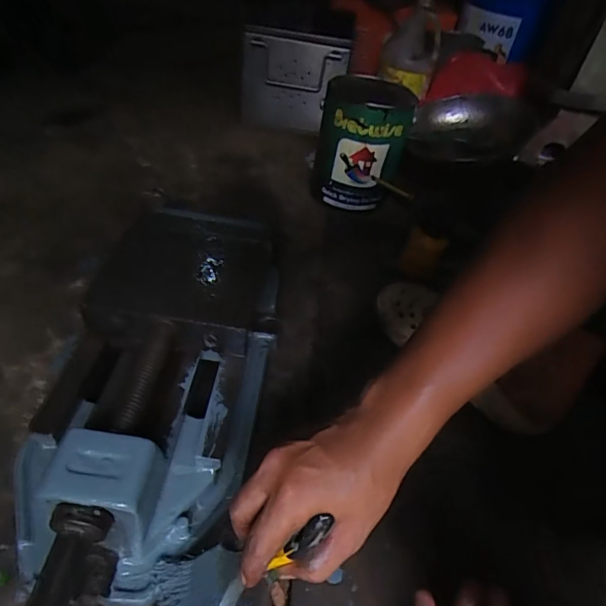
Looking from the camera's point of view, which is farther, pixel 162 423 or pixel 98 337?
pixel 98 337

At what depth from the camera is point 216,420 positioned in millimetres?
409

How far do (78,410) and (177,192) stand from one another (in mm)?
599

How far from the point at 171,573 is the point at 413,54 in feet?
4.150

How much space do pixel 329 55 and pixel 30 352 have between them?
3.056 ft

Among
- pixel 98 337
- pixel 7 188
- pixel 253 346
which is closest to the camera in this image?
pixel 98 337

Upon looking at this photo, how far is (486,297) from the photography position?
11.09 inches

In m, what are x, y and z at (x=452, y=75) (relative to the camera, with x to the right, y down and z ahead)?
(0.385, -0.584, 1.169)

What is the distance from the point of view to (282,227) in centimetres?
84.0

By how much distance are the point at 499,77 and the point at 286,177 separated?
0.617 metres

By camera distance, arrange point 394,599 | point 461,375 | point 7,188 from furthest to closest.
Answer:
point 7,188
point 394,599
point 461,375

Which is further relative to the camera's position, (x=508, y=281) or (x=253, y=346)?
(x=253, y=346)

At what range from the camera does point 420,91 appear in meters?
1.185

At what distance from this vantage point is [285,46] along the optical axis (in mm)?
1089

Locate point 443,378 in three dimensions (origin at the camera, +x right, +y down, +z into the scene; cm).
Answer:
(9.2, 5.0, 28.6)

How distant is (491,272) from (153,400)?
327 mm

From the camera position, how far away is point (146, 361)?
1.437 feet

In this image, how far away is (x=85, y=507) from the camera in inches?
11.70

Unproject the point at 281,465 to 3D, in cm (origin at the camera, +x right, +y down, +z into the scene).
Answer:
(-1.3, 9.9, 25.9)

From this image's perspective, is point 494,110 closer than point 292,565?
No

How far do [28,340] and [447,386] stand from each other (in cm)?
53.6

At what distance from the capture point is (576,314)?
280 millimetres

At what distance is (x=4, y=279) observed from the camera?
655 mm
